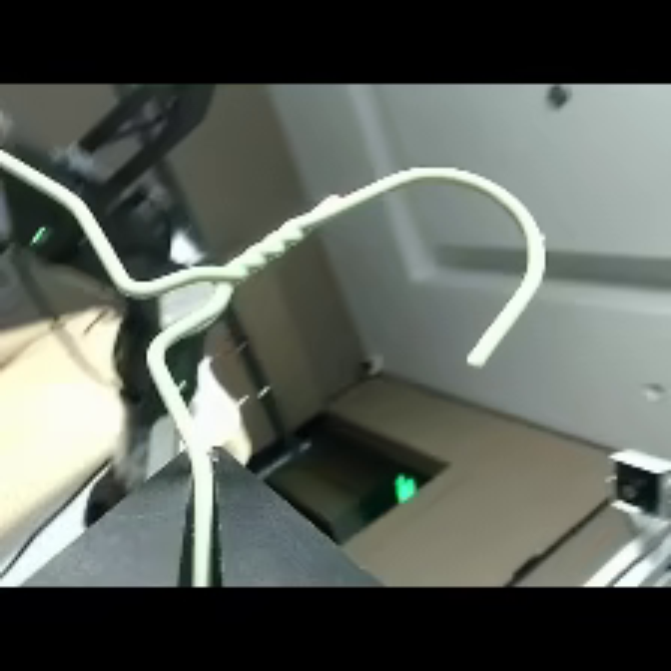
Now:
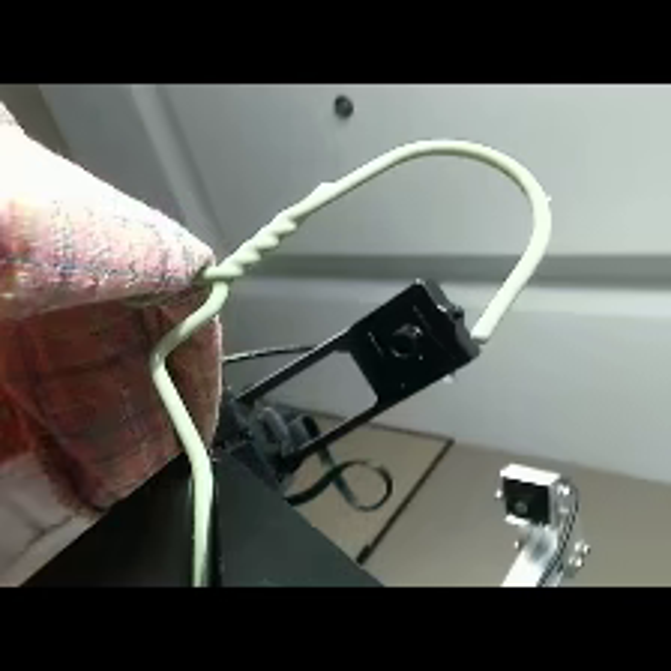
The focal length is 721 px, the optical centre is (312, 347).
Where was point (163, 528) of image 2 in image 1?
on the gripper
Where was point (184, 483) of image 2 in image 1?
on the gripper
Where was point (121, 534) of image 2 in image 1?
on the gripper
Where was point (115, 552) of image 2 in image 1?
on the gripper
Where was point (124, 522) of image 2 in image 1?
on the gripper
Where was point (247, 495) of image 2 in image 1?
on the gripper
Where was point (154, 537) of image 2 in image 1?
on the gripper
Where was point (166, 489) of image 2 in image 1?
on the gripper
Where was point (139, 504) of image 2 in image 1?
on the gripper
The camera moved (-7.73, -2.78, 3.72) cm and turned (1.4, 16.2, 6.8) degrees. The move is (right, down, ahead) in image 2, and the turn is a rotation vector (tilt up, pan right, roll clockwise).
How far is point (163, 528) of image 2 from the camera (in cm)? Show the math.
In image 1: it moves with the camera, so can't triangulate
Depth ~ 11.7 cm
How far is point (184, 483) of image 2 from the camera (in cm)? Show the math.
In image 1: it moves with the camera, so can't triangulate
Depth ~ 13.8 cm
